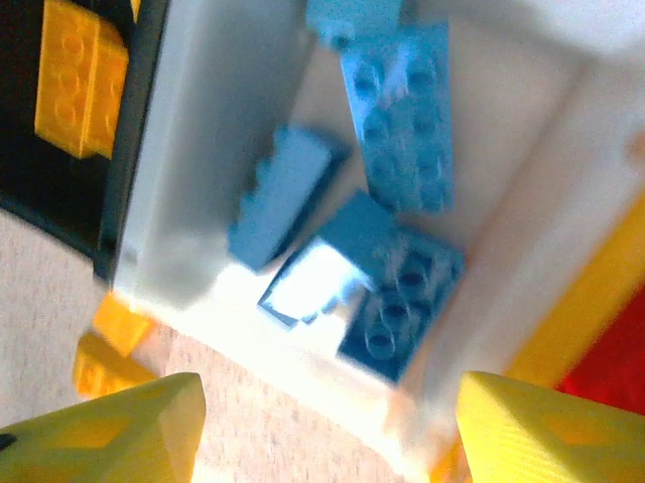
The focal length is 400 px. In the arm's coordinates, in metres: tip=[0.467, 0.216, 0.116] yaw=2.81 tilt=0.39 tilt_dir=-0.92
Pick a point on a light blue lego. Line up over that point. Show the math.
Light blue lego: at (397, 75)
Spot straight below the gripper: (387, 287)
Error right in the image ~ 0.005 m
Error up in the image ~ 0.078 m
Image right, in the arm's axes = (cos(yaw), sin(yaw)) = (cos(2.81), sin(2.81)) = (-0.946, 0.326)
Image up, in the arm's axes = (-sin(yaw), cos(yaw)) = (-0.326, -0.946)
Move = error right * image right + error up * image up = 0.005 * (-0.946, 0.326) + 0.078 * (-0.326, -0.946) = (-0.030, -0.072) m
Target = tip + move = (0.467, 0.216) + (-0.030, -0.072) = (0.437, 0.144) m
Length of the move = sqrt((-0.030)**2 + (-0.072)**2) = 0.078 m
Lined up to begin with (within 0.02 m)? 0.078 >= 0.02, so no
